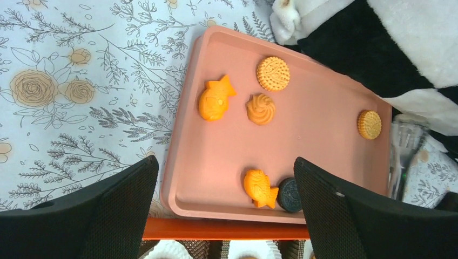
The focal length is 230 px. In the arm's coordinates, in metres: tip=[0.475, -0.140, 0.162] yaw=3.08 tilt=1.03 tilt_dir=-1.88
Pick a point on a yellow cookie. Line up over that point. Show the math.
Yellow cookie: pixel (272, 67)
Spot straight below the gripper: (184, 158)
Error right in the picture ≈ 0.112 m
Error up in the picture ≈ 0.122 m
Picture right, in the arm's axes = (cos(yaw), sin(yaw)) = (cos(3.08), sin(3.08)) = (-0.998, 0.062)
Picture up, in the arm's axes = (-sin(yaw), cos(yaw)) = (-0.062, -0.998)
Move = error right · picture right + error up · picture up = 0.112 · (-0.998, 0.062) + 0.122 · (-0.062, -0.998) = (-0.119, -0.115) m
Goal = tip + move = (0.475, -0.140) + (-0.119, -0.115) = (0.356, -0.255) m
Distance to move = √((-0.119)² + (-0.115)²) = 0.165 m
Lined up before moving (within 0.02 m)? 0.165 ≥ 0.02, so no
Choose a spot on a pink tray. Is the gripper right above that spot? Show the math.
Pink tray: pixel (220, 148)
Spot straight below the gripper: (184, 158)
Error right in the picture ≈ 0.045 m
Error up in the picture ≈ 0.013 m
Picture right, in the arm's axes = (cos(yaw), sin(yaw)) = (cos(3.08), sin(3.08)) = (-0.998, 0.062)
Picture up, in the arm's axes = (-sin(yaw), cos(yaw)) = (-0.062, -0.998)
Move = error right · picture right + error up · picture up = 0.045 · (-0.998, 0.062) + 0.013 · (-0.062, -0.998) = (-0.046, -0.010) m
Goal = tip + move = (0.475, -0.140) + (-0.046, -0.010) = (0.429, -0.150) m
Distance to move = √((-0.046)² + (-0.010)²) = 0.047 m
Lined up (within 0.02 m)? 0.047 ≥ 0.02, so no
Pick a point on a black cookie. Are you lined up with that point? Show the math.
Black cookie: pixel (288, 199)
Spot straight below the gripper: (184, 158)
Error right in the picture ≈ 0.137 m
Error up in the picture ≈ -0.054 m
Picture right, in the arm's axes = (cos(yaw), sin(yaw)) = (cos(3.08), sin(3.08)) = (-0.998, 0.062)
Picture up, in the arm's axes = (-sin(yaw), cos(yaw)) = (-0.062, -0.998)
Move = error right · picture right + error up · picture up = 0.137 · (-0.998, 0.062) + (-0.054) · (-0.062, -0.998) = (-0.133, 0.062) m
Goal = tip + move = (0.475, -0.140) + (-0.133, 0.062) = (0.342, -0.078) m
Distance to move = √((-0.133)² + 0.062²) = 0.147 m
Lined up (within 0.02 m)? 0.147 ≥ 0.02, so no
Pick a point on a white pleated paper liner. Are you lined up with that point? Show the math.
White pleated paper liner: pixel (261, 249)
Spot straight below the gripper: (184, 158)
Error right in the picture ≈ 0.106 m
Error up in the picture ≈ -0.120 m
Picture right, in the arm's axes = (cos(yaw), sin(yaw)) = (cos(3.08), sin(3.08)) = (-0.998, 0.062)
Picture up, in the arm's axes = (-sin(yaw), cos(yaw)) = (-0.062, -0.998)
Move = error right · picture right + error up · picture up = 0.106 · (-0.998, 0.062) + (-0.120) · (-0.062, -0.998) = (-0.098, 0.126) m
Goal = tip + move = (0.475, -0.140) + (-0.098, 0.126) = (0.377, -0.014) m
Distance to move = √((-0.098)² + 0.126²) = 0.160 m
Lined up (within 0.02 m)? 0.160 ≥ 0.02, so no
